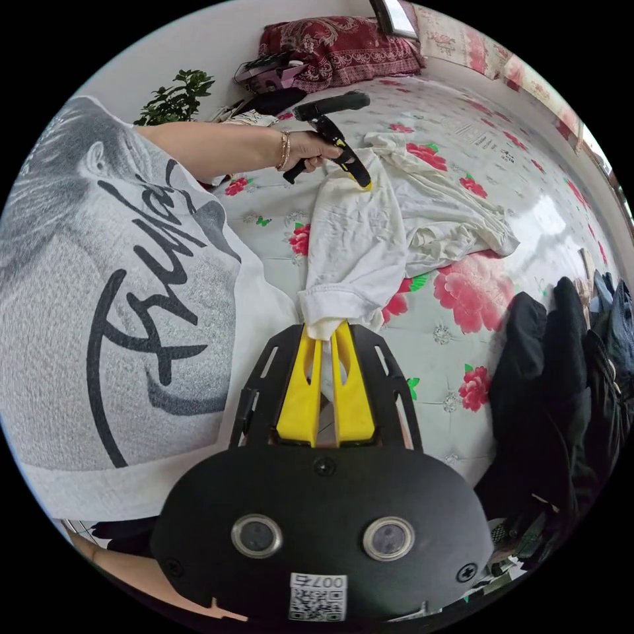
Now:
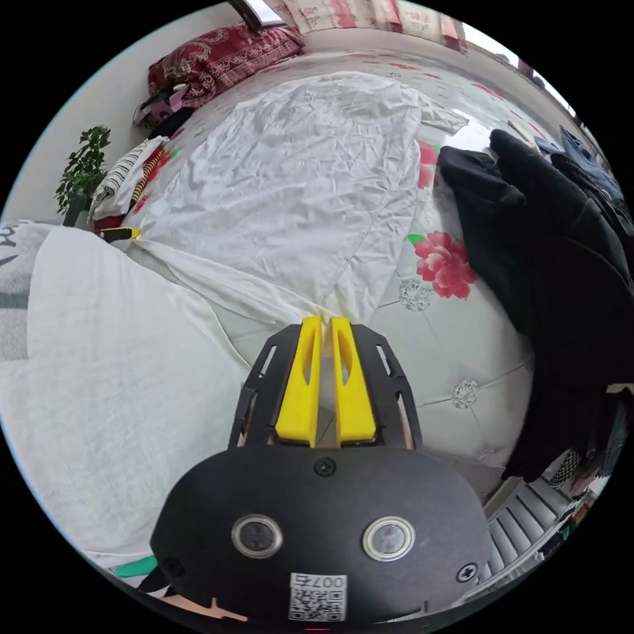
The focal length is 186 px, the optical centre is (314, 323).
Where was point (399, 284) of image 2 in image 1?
[446, 394]
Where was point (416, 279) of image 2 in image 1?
[456, 393]
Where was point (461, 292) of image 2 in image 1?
[475, 407]
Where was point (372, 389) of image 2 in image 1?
on the gripper
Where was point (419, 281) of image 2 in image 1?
[457, 395]
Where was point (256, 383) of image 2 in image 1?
on the gripper
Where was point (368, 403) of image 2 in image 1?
on the gripper
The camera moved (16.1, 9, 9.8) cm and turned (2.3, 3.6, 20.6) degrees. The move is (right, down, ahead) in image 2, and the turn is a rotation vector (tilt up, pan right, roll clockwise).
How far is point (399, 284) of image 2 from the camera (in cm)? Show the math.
Match in image 1: (446, 394)
Lens distortion: too large to triangulate
Estimated depth ≈ 18.4 cm
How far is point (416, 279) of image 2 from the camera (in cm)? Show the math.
Match in image 1: (456, 393)
Lens distortion: too large to triangulate
Estimated depth ≈ 18.1 cm
